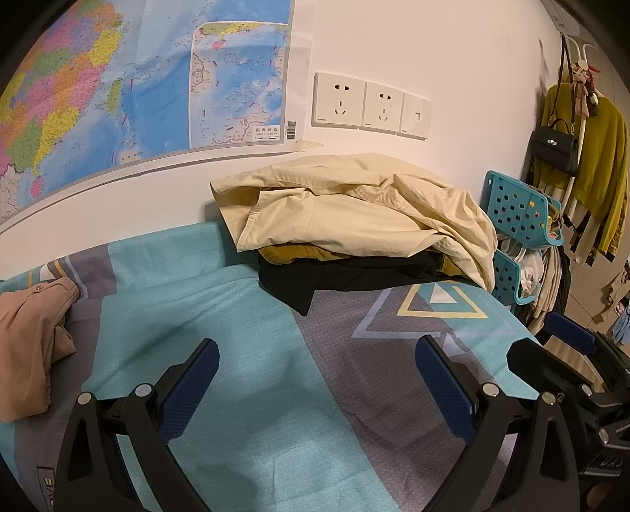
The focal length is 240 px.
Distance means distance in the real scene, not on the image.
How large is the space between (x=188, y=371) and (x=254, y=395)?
0.415 feet

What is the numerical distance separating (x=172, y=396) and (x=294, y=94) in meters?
0.40

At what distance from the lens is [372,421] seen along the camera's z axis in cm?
17.0

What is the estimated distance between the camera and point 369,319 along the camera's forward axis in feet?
0.87

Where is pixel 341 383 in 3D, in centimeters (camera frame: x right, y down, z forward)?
(2.3, 10.0, 20.0)

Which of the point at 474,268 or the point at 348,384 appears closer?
the point at 348,384

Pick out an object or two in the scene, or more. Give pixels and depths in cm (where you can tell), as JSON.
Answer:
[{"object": "tan garment", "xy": [28, 338]}, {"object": "mustard sweater", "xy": [598, 166]}, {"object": "cream garment", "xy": [354, 205], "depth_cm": 27.3}, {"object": "patterned bedsheet", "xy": [236, 315], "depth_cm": 25.7}, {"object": "map", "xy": [98, 98]}]

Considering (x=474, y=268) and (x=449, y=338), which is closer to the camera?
(x=449, y=338)

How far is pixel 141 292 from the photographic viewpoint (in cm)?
27.0

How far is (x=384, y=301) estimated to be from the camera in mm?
290

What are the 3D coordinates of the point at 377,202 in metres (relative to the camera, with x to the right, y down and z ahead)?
(0.075, -0.086, 0.284)

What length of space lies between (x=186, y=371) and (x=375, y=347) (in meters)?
0.20

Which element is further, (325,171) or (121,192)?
(121,192)

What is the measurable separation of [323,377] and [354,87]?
1.371 ft

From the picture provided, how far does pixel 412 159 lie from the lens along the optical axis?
43.7 centimetres

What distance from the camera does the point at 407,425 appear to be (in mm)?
164

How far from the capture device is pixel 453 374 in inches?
2.89

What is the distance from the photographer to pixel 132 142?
0.926 ft
